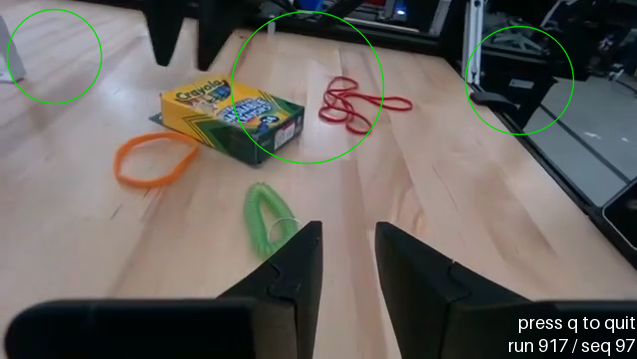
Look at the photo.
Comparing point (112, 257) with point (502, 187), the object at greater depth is point (502, 187).
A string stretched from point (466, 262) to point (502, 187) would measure 11 centimeters.
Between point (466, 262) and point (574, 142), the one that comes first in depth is point (466, 262).
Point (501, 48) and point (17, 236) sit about 70 centimeters from each other.
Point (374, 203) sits 24 centimeters from the camera.
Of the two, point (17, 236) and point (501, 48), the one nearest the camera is point (17, 236).
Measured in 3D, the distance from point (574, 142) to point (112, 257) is 283 centimeters.
